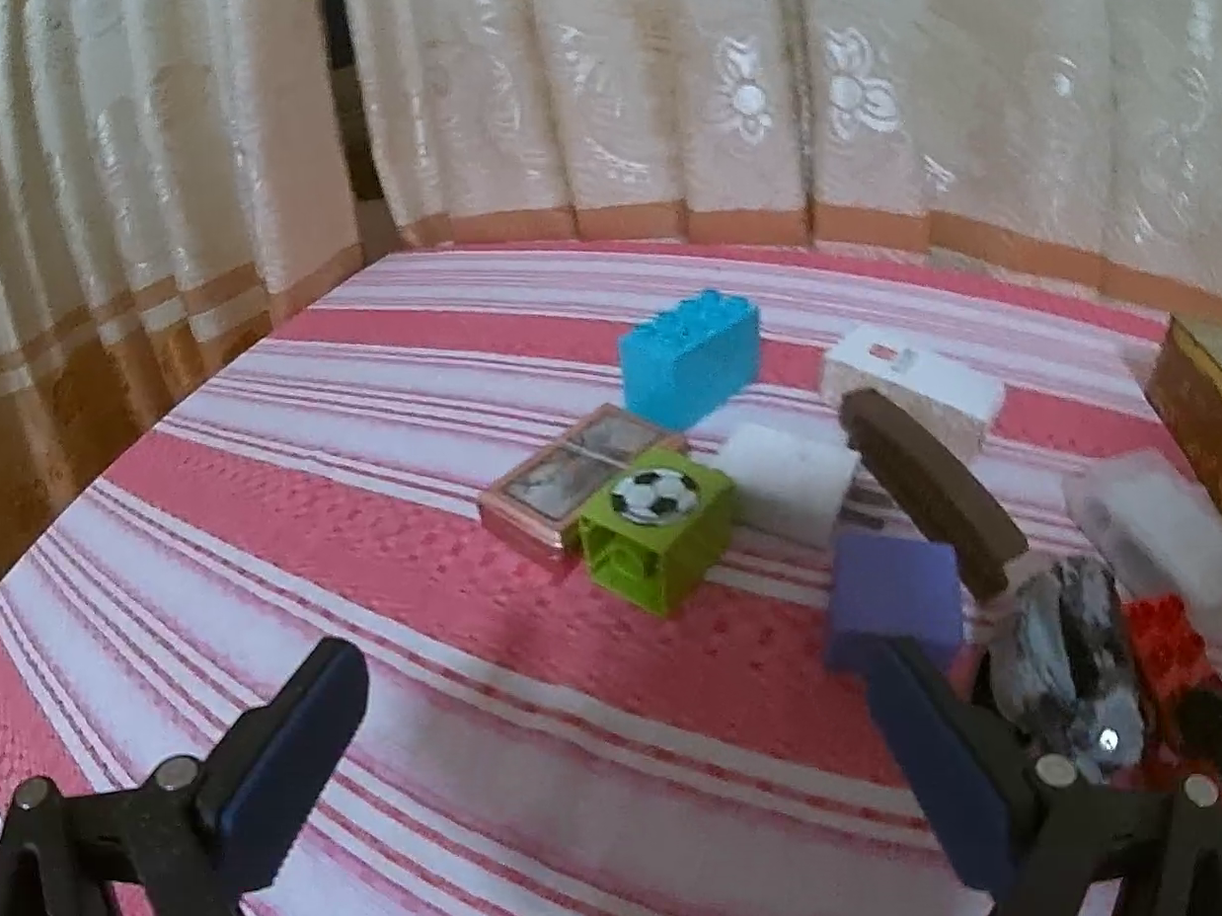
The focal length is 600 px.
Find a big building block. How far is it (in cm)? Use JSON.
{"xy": [690, 357], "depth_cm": 24.1}
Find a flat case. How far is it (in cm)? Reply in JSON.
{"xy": [576, 479], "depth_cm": 21.3}
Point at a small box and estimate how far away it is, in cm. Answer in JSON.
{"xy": [897, 599], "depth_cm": 15.5}
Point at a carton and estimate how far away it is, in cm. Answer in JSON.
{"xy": [915, 387], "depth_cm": 22.4}
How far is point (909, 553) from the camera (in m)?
0.166
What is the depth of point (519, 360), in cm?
32.6
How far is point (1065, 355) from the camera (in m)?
0.288
